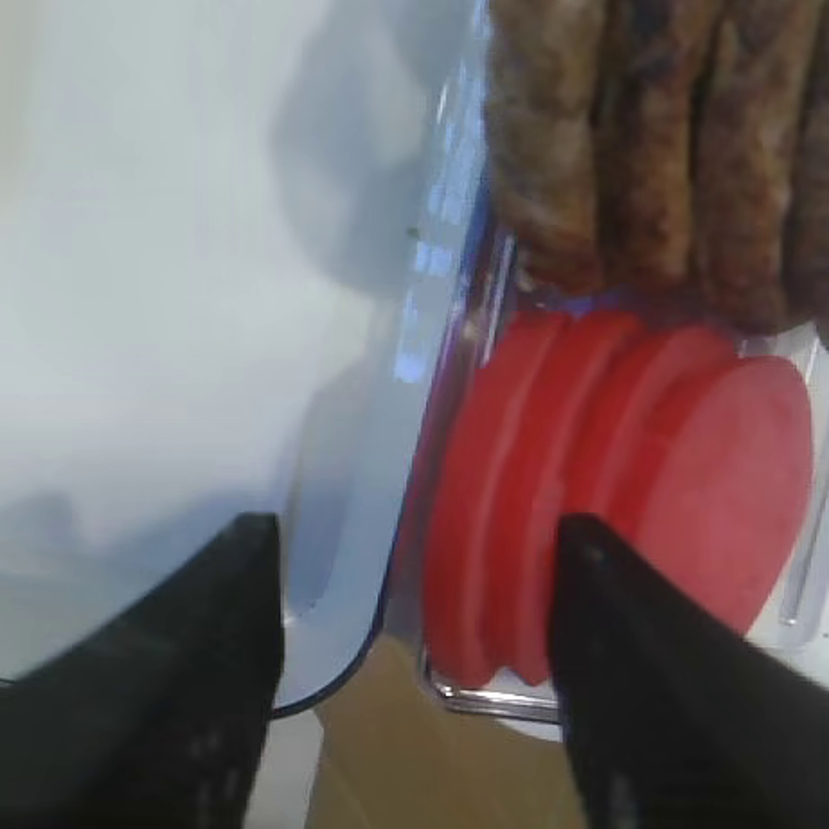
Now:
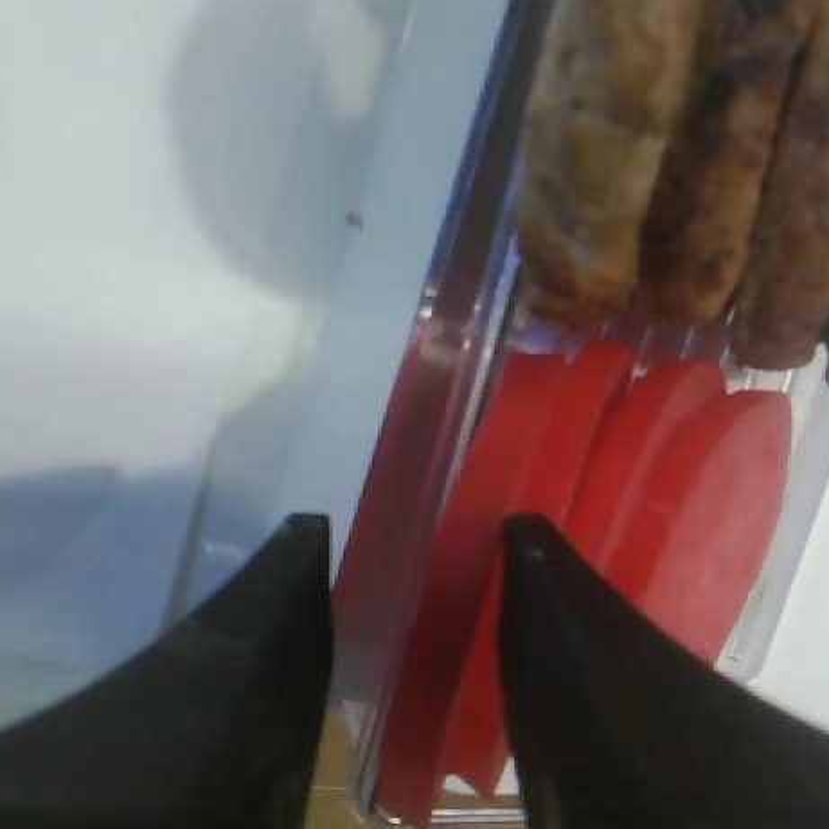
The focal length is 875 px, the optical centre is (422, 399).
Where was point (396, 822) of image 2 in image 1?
[448, 691]
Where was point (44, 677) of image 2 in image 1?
hidden
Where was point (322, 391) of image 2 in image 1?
[393, 370]
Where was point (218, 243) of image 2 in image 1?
[309, 256]
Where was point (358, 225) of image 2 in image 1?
[416, 237]
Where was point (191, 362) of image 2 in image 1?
[291, 347]
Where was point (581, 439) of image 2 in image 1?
[575, 373]
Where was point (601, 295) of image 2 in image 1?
[564, 248]
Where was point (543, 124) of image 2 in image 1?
[492, 118]
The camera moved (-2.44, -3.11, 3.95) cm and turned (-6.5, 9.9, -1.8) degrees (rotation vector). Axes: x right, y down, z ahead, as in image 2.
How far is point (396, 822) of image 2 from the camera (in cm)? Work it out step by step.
In image 1: (448, 691)
Lens distortion: small
With the camera's turn undone = (448, 691) rotated by (6.5, -9.9, 1.8) degrees = (290, 585)
Disparity in y = 585 − 822 = -237 px
Pixels from centre = 585 − 399 = 186 px
Depth = (focal length × move down − pixels from centre × move ahead) ÷ disparity = (875 × (-3.11) − 186 × 3.95) ÷ (-237) = (-2721.25 − 734.7) ÷ (-237) = -3455.95 ÷ (-237) = 14.6 cm
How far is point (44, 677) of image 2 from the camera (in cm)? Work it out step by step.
In image 1: hidden, so can't triangulate
Depth ≈ 16.7 cm
